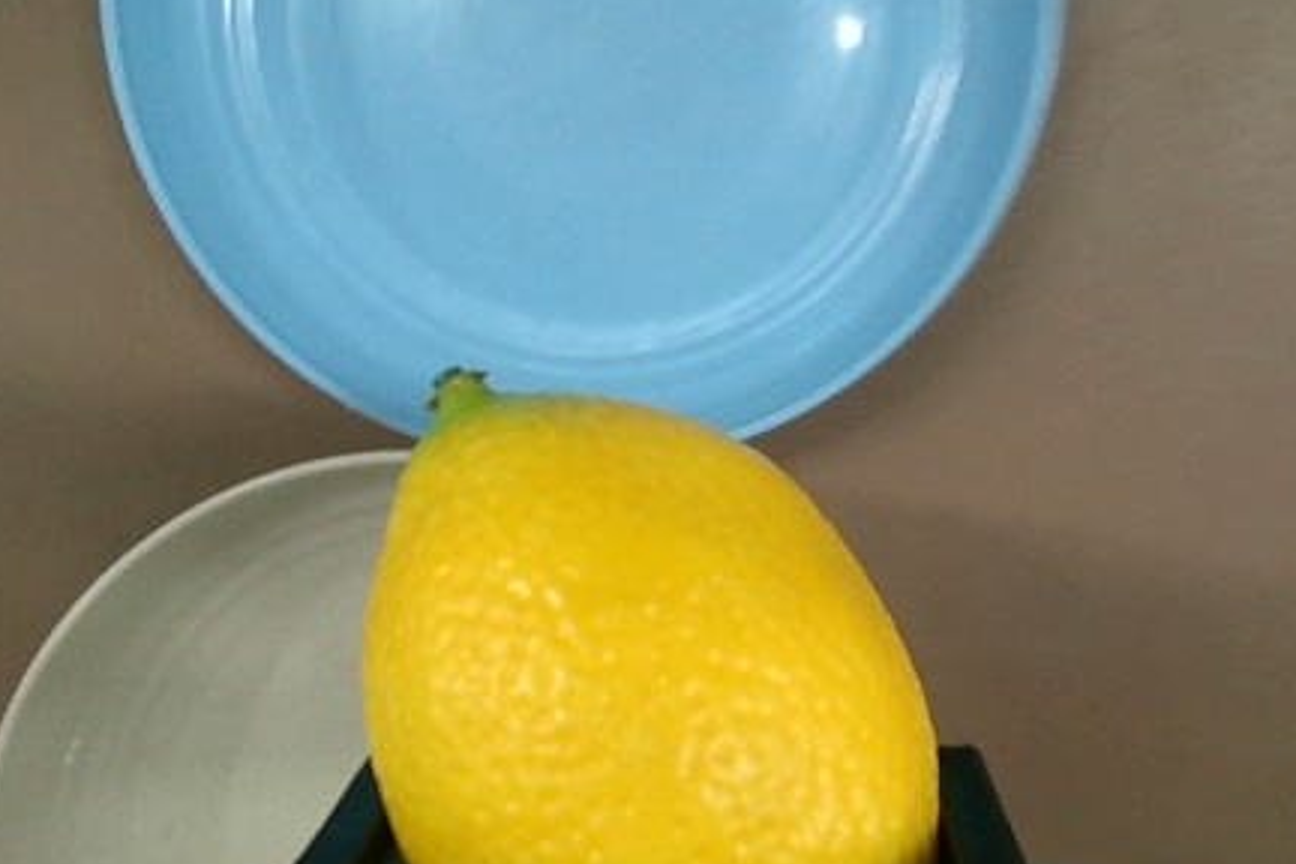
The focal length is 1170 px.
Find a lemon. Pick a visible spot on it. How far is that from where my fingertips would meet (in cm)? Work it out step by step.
Where the fingertips would meet: pixel (677, 787), depth ≈ 16.4 cm
Lemon: pixel (649, 733), depth ≈ 11.1 cm
Forward = object depth − fingertip depth = 11.1 − 16.4 = -5.3 cm
Right of the fingertips ≈ 0.1 cm
Down from the fingertips ≈ -2.5 cm
Straight-line distance = √(forward² + right² + down²) = √((-5.3)² + 0.1² + (-2.5)²) = 5.9 cm
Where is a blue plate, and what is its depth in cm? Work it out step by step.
Location: (583, 1)
Edges: (106, 37), (1060, 37)
Size in the image = 1060 − 106 = 954 px
Actual size ≈ 19.5 cm
Distance = focal length × actual size / size in the image = 1170 × 19.5 / 954 = 23.9 cm
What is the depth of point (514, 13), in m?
0.257
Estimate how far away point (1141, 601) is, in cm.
27.1
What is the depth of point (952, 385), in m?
0.267
